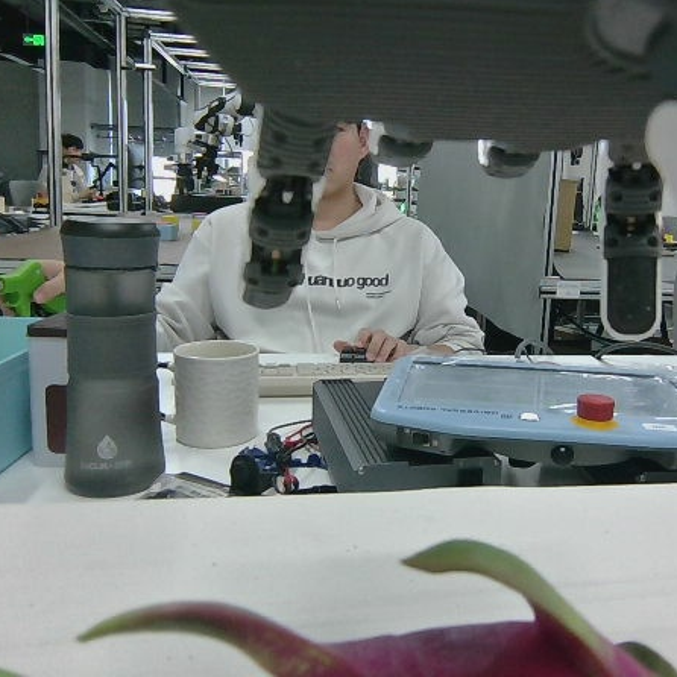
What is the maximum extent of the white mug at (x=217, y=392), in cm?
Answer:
11.6 cm
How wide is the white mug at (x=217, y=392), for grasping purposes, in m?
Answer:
0.080 m
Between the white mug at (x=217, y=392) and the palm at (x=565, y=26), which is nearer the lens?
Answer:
The palm
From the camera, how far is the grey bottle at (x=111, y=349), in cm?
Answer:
56.6 cm
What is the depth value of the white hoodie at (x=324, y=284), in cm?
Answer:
133.0 cm
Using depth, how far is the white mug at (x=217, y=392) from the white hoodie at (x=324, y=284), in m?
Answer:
0.653 m
